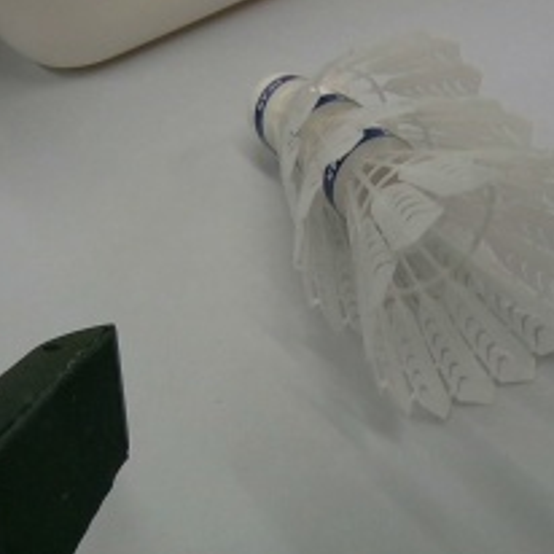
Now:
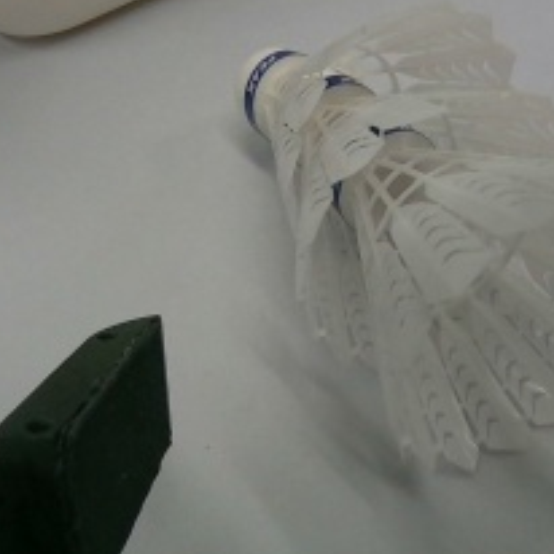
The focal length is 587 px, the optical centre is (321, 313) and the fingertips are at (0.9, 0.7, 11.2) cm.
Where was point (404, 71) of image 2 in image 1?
[391, 90]
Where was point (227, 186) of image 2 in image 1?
[239, 192]
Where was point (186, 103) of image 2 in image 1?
[205, 123]
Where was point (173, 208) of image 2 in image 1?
[191, 210]
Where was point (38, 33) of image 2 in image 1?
[76, 65]
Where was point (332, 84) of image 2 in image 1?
[328, 100]
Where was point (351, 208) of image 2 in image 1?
[342, 199]
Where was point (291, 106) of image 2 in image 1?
[294, 116]
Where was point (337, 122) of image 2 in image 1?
[331, 129]
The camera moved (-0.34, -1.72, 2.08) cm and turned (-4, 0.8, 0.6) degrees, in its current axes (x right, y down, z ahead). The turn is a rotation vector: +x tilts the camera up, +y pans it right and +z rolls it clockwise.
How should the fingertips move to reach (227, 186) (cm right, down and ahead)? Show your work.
Match in image 1: (239, 192)
Lens distortion: small
Corrected for the turn = (239, 192) rotated by (4, -0.8, -0.6) degrees = (228, 149)
Disparity in y = 149 - 186 = -37 px
Pixels from centre = 149 - 313 = -164 px
Depth = (focal length * move down - pixels from centre * move ahead) / disparity = (587 * (-1.72) - (-164) * 2.08) / (-37) = (-1009.64 - (-341.12)) / (-37) = -668.52 / (-37) = 18.1 cm
Right of the camera = (x - centre x) * depth / focal length = (227 - 321) * 18.1 / 587 = -2.9 cm
Down from the camera = (y - centre y) * depth / focal length = (186 - 313) * 18.1 / 587 = -3.9 cm
From the fingertips = (right, down, depth) - fingertips = (-2.9, -3.9, 18.1) - (0.9, 0.7, 11.2) = (-3.8, -4.6, 6.9) cm
Between the fingers? no
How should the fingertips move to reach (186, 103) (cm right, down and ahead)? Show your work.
Match in image 1: (205, 123)
Lens distortion: small
Corrected for the turn = (205, 123) rotated by (4, -0.8, -0.6) degrees = (191, 77)
Disparity in y = 77 - 103 = -26 px
Pixels from centre = 77 - 313 = -236 px
Depth = (focal length * move down - pixels from centre * move ahead) / disparity = (587 * (-1.72) - (-236) * 2.08) / (-26) = (-1009.64 - (-490.88)) / (-26) = -518.76 / (-26) = 20.0 cm
Right of the camera = (x - centre x) * depth / focal length = (186 - 321) * 20.0 / 587 = -4.6 cm
Down from the camera = (y - centre y) * depth / focal length = (103 - 313) * 20.0 / 587 = -7.2 cm
From the fingertips = (right, down, depth) - fingertips = (-4.6, -7.2, 20.0) - (0.9, 0.7, 11.2) = (-5.5, -7.9, 8.8) cm
Between the fingers? no
